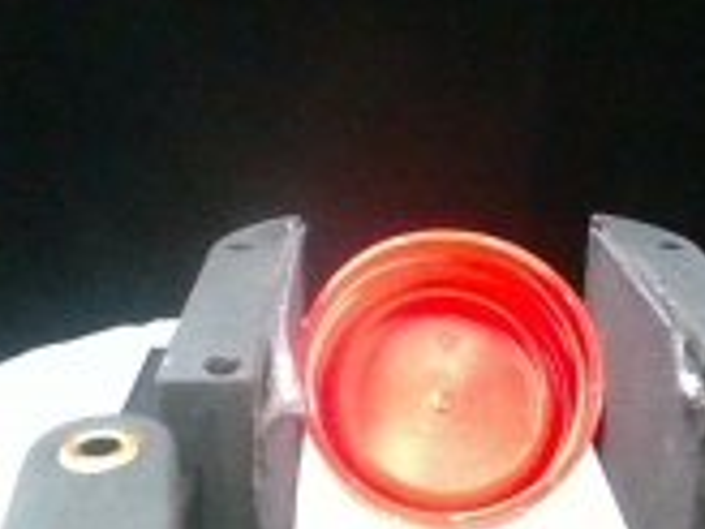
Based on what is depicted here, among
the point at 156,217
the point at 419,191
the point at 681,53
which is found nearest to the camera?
the point at 681,53

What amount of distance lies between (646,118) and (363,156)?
0.387 metres

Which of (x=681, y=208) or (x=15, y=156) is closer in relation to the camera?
(x=681, y=208)

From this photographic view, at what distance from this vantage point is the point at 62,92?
4.718ft

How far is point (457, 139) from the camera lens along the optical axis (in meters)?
1.261

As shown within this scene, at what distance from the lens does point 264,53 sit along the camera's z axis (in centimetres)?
130.2

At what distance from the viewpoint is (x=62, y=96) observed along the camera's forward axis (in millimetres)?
1440

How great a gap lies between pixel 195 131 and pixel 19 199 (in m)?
0.367

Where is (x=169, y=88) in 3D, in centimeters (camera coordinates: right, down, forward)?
(-27.0, -26.1, 137.6)

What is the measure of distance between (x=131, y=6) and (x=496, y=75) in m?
0.541

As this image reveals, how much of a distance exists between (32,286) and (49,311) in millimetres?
54

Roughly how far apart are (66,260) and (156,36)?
43.7cm

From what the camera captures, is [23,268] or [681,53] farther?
[23,268]

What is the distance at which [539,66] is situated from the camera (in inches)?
46.54

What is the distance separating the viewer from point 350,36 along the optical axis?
125.1cm

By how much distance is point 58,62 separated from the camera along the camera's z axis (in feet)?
4.654

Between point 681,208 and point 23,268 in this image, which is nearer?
point 681,208

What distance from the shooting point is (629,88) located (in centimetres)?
115.6

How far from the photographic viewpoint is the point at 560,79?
3.869 feet

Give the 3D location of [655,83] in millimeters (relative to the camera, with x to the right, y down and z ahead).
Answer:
(374, -224, 1144)

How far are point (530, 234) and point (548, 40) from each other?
10.49 inches

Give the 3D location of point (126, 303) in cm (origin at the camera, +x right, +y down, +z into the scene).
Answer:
(-37.8, 6.4, 156.7)

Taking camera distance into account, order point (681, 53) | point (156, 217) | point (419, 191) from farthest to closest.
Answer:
point (156, 217)
point (419, 191)
point (681, 53)
